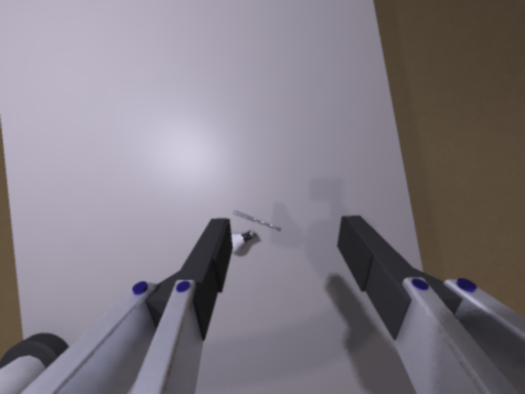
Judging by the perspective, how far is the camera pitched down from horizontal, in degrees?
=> 88 degrees.
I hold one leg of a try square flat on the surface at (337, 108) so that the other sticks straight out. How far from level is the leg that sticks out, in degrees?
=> 90 degrees.
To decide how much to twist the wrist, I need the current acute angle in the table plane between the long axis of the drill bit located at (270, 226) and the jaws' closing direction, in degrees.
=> 22 degrees.
